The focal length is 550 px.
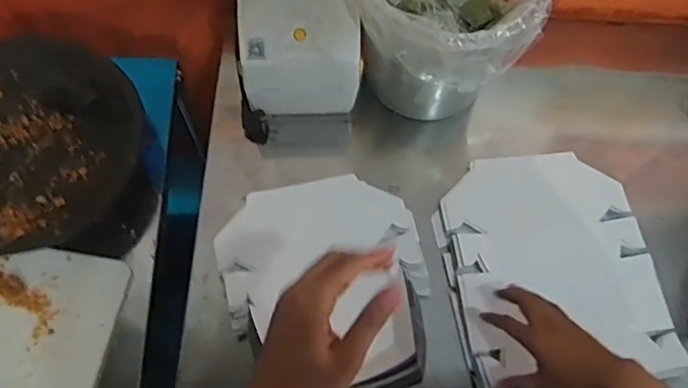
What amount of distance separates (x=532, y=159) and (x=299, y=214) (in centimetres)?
37.2

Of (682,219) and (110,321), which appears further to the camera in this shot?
(682,219)

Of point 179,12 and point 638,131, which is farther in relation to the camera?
point 638,131

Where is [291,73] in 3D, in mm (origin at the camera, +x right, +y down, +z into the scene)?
(-76, -174, 803)

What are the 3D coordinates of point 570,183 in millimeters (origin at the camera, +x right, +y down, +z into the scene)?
(348, -17, 847)

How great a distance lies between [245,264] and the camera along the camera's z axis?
30.34 inches

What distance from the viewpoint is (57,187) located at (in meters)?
0.778

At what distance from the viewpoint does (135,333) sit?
0.746 metres

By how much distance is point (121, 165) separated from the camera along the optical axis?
2.627 ft

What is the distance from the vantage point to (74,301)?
2.466 feet

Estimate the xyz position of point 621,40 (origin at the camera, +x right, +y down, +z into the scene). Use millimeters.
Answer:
(552, -303, 1093)

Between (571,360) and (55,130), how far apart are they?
30.25 inches

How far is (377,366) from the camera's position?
0.742 m

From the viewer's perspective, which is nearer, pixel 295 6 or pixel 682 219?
pixel 295 6

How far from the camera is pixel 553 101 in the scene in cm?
130.7

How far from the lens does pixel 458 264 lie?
803 mm

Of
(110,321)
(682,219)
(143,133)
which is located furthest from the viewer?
(682,219)

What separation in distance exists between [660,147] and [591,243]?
0.893 meters

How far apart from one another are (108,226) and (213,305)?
189 millimetres

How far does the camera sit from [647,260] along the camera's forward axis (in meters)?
0.795

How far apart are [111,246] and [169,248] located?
79mm

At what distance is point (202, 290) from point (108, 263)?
0.135m

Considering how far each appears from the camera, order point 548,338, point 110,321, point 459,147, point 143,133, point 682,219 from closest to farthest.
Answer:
1. point 548,338
2. point 110,321
3. point 143,133
4. point 459,147
5. point 682,219
